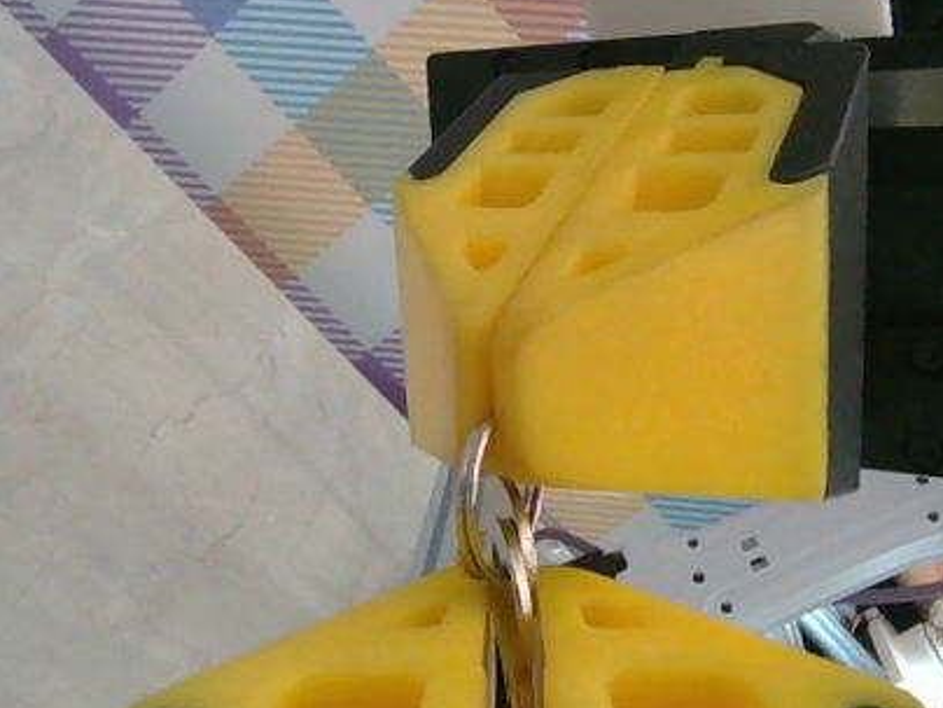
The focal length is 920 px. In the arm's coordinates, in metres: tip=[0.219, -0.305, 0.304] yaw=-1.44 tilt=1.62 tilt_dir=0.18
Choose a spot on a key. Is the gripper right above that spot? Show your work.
Key: pixel (512, 564)
Going straight down, the gripper lands at: (515, 616)
Offset right in the image ≈ -0.009 m
Offset up in the image ≈ -0.006 m (measured in the arm's xy plane; from this camera angle, the point appears above the landing spot)
Image right, in the arm's axes = (cos(yaw), sin(yaw)) = (cos(-1.44), sin(-1.44)) = (0.130, -0.991)
Image up, in the arm's axes = (-sin(yaw), cos(yaw)) = (0.991, 0.130)
Move = offset right × image right + offset up × image up = -0.009 × (0.130, -0.991) + (-0.006) × (0.991, 0.130) = (-0.007, 0.008) m
Target = tip + move = (0.219, -0.305) + (-0.007, 0.008) = (0.212, -0.297) m
Distance to move = √((-0.007)² + 0.008²) = 0.011 m
Lined up (within 0.02 m)? 0.011 < 0.02, so yes
